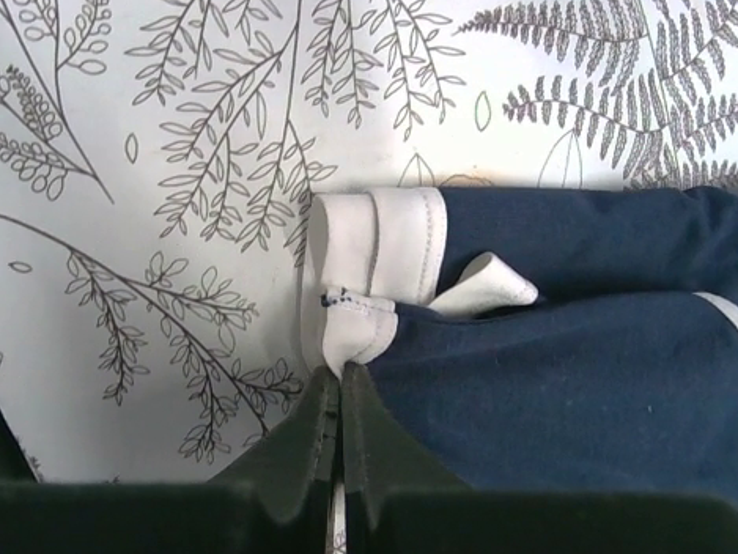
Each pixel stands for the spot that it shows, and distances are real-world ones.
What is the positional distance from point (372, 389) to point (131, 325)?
0.182 feet

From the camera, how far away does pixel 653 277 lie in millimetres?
170

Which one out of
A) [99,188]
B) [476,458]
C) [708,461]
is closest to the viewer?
[99,188]

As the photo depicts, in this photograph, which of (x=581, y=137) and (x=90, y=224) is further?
(x=581, y=137)

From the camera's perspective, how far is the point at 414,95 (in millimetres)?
150

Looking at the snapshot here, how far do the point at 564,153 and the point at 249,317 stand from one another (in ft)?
0.306

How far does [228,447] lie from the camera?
146 millimetres

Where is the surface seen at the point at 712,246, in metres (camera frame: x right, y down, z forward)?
(0.095, -0.008, 0.174)

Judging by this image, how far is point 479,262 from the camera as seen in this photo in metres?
0.150

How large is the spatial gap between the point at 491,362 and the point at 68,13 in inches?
4.65

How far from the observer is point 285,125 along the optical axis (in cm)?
14.0

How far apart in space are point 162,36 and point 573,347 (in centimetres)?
11.8

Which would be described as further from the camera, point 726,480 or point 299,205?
point 726,480

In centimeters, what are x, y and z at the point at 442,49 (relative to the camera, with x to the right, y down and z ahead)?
(1.8, -5.5, 15.1)

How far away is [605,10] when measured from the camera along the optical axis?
16.5cm

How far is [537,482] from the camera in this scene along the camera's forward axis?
0.513 ft

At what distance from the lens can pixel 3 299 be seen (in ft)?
0.409

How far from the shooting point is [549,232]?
0.157 meters

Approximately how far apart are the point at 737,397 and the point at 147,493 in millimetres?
180

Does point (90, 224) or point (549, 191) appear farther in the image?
point (549, 191)

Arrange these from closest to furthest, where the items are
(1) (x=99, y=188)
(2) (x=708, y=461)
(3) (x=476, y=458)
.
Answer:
(1) (x=99, y=188) → (3) (x=476, y=458) → (2) (x=708, y=461)

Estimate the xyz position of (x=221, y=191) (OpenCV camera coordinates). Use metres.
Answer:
(-0.033, -0.019, 0.137)

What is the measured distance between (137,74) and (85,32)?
1.2 centimetres
